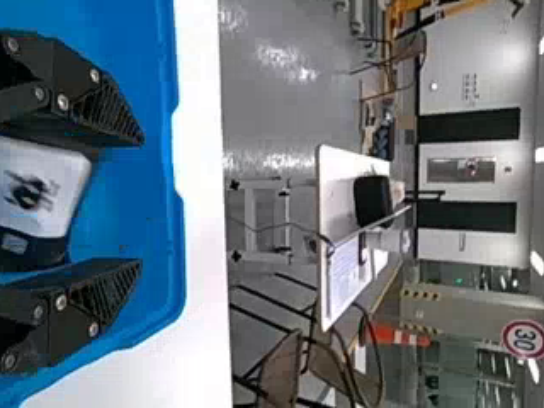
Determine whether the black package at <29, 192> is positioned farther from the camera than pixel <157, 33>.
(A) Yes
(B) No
B
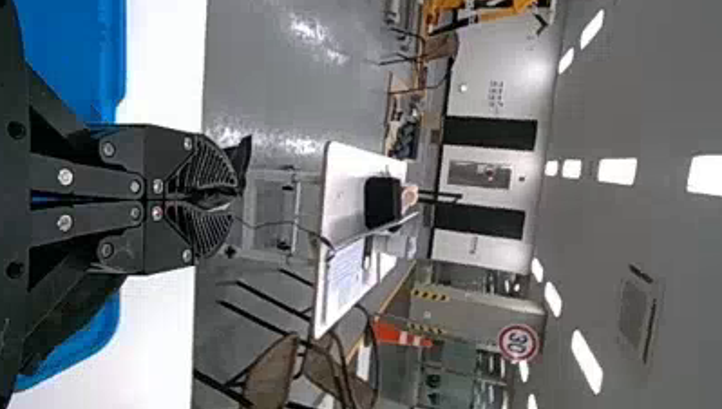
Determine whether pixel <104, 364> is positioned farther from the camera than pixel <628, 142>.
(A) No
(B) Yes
A
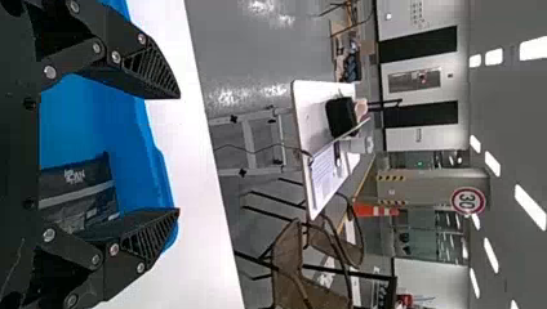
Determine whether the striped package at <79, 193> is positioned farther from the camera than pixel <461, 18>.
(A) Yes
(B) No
B
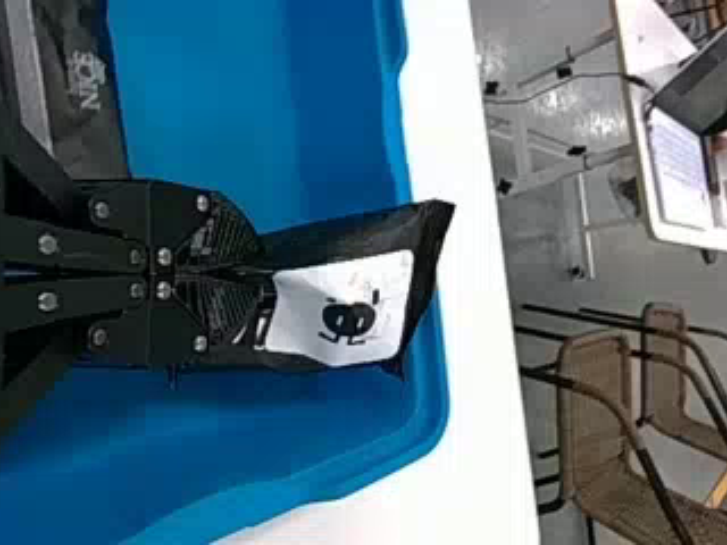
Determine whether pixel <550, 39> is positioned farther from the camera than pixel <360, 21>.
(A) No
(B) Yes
B
